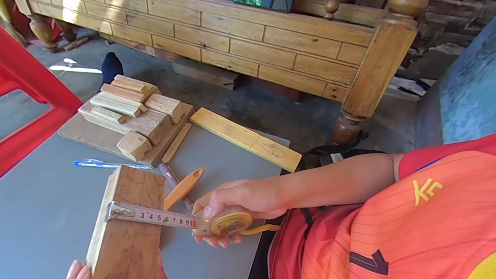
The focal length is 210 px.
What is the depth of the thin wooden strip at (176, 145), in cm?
41.8
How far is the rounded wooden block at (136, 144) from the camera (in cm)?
37.2
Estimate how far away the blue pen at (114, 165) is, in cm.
38.6
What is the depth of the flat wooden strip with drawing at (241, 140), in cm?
43.0
